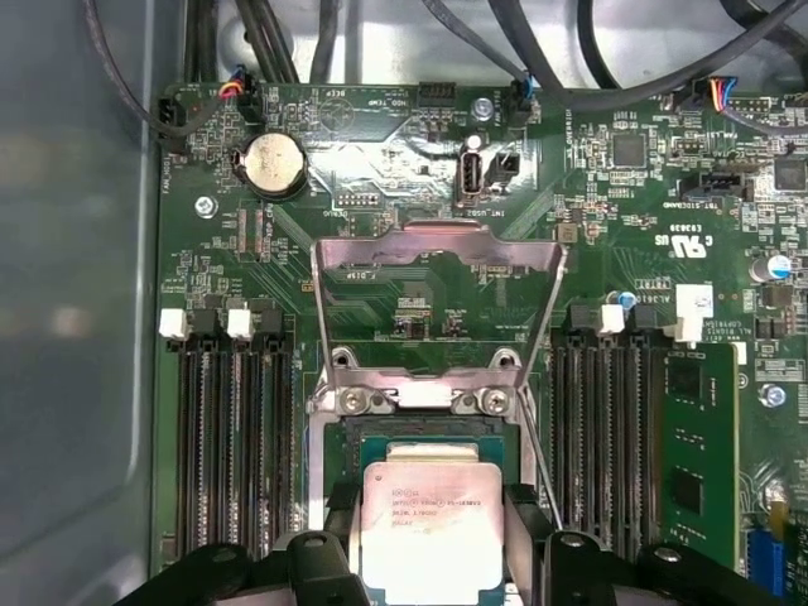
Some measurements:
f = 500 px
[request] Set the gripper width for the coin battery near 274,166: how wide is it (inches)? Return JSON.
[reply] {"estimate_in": 0.9}
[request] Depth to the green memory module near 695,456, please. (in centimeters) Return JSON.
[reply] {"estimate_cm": 14.9}
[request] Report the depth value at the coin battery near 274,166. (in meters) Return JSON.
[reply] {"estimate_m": 0.166}
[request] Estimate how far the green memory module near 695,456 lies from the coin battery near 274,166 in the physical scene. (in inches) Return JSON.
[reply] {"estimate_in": 6.3}
